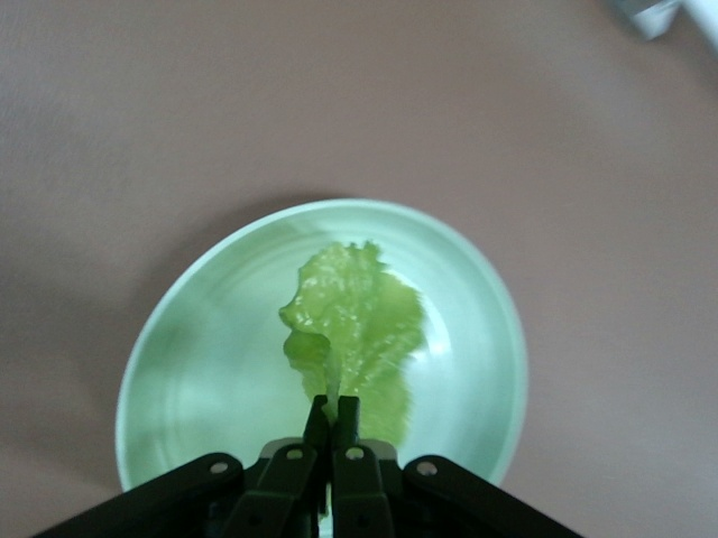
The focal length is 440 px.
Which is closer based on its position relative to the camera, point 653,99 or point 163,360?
point 163,360

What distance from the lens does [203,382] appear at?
19.5cm

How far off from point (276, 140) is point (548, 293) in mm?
187

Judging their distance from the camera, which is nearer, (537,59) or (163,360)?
(163,360)

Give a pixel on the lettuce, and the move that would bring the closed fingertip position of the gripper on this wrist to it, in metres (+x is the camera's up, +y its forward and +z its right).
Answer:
(353, 331), offset (0.038, 0.018, 0.007)

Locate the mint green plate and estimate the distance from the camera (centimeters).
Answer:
[202, 370], 19.4 centimeters

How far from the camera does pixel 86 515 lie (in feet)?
0.31

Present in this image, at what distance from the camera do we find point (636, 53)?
281mm

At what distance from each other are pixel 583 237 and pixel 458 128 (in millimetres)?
113

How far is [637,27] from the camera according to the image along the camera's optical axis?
27.9cm

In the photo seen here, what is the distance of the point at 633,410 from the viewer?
1.018 ft

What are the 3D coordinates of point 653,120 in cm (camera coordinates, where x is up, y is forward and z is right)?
(10.4, 29.2, 19.7)

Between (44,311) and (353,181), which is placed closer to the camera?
(44,311)

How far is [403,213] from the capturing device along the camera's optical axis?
201mm

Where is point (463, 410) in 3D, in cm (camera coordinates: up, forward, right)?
(-7.7, 24.5, 5.7)

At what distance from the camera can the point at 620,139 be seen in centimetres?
28.3

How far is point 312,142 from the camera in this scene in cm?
21.3

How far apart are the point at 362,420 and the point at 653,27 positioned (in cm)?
29.7

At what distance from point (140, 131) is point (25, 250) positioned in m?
0.07
